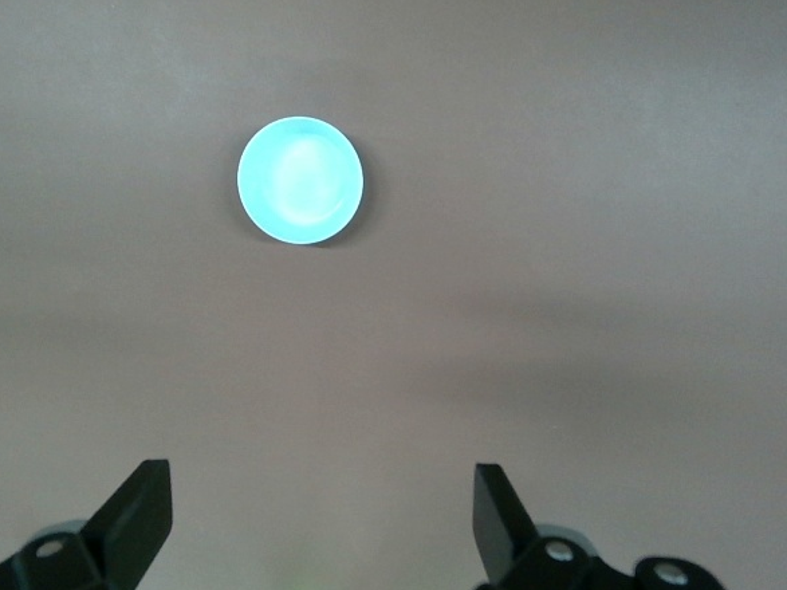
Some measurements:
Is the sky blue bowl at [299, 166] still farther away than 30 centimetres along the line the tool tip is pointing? yes
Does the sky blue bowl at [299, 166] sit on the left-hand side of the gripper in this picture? yes
